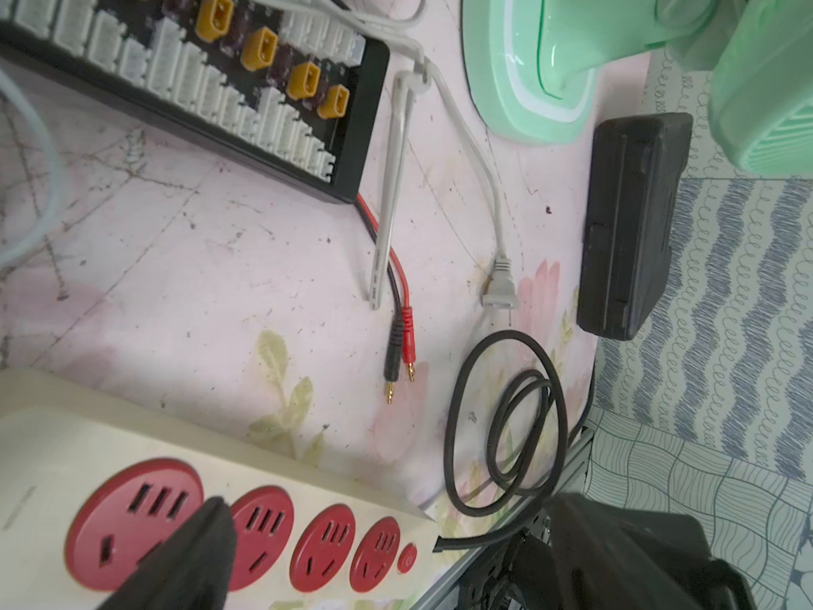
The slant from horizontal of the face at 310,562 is 1°.
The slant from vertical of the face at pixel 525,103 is 87°.
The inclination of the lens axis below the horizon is 38°.
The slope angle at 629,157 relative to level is 88°.
